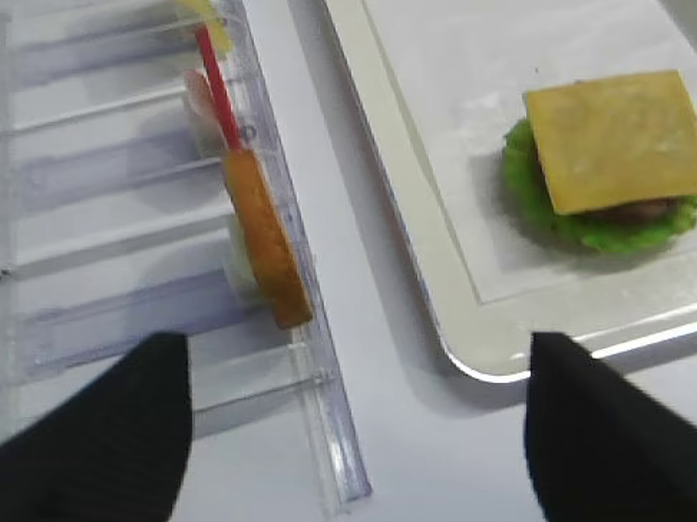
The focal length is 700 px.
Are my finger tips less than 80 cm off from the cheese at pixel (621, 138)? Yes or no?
Yes
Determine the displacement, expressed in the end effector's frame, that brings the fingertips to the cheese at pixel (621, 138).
Right by 14.9 cm / down by 3.1 cm / forward by 27.8 cm
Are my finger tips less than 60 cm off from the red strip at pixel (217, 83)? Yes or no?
Yes
